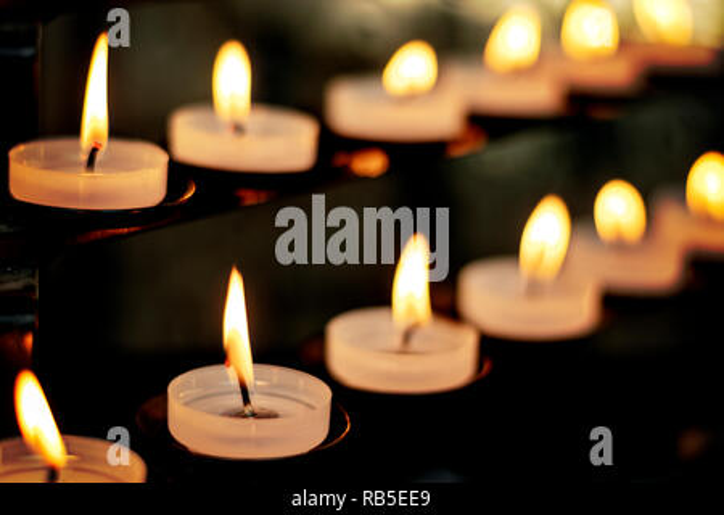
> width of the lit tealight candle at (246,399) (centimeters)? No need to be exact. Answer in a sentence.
The true width of the lit tealight candle at (246,399) is 4 centimeters.
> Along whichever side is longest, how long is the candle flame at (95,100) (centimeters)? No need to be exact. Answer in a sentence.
Lengthwise, the candle flame at (95,100) comes in at around 3 centimeters.
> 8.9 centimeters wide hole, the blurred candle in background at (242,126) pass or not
yes
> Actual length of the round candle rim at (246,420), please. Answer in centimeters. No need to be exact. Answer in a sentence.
Based on the photo, the length of the round candle rim at (246,420) is estimated at 4 centimeters.
